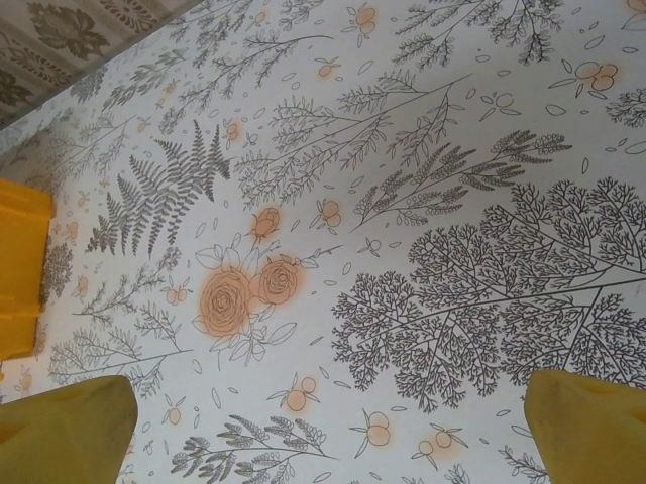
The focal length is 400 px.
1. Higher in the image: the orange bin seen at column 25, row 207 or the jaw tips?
In the image, the orange bin seen at column 25, row 207 appears higher than the jaw tips.
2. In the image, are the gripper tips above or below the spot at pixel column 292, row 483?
In the image, the gripper tips are above the spot at pixel column 292, row 483.
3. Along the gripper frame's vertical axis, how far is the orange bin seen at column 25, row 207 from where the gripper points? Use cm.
The gripper's vertical error to the orange bin seen at column 25, row 207, expressed in its own frame, is 4.7 cm down.
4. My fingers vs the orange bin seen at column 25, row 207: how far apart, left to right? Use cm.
Roughly 26.5 cm left for the orange bin seen at column 25, row 207.
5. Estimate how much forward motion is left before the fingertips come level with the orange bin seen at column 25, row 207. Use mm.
Looks like 258 mm.
